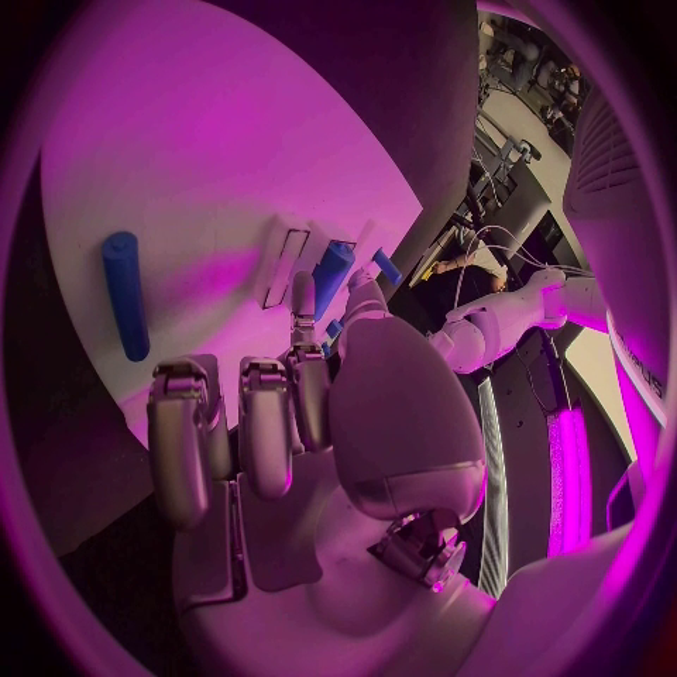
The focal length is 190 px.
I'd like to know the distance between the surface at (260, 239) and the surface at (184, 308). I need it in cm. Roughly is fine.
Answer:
5 centimeters or so.
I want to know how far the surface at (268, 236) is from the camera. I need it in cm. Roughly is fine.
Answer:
Roughly 10 centimeters.
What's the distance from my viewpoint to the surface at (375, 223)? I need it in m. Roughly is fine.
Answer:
Roughly 0.18 meters from the viewpoint.
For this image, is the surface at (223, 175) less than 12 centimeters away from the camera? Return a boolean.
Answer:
true
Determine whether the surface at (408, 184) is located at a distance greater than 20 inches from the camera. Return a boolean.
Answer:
false
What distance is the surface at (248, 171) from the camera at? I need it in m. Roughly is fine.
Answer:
Close to 0.07 meters.
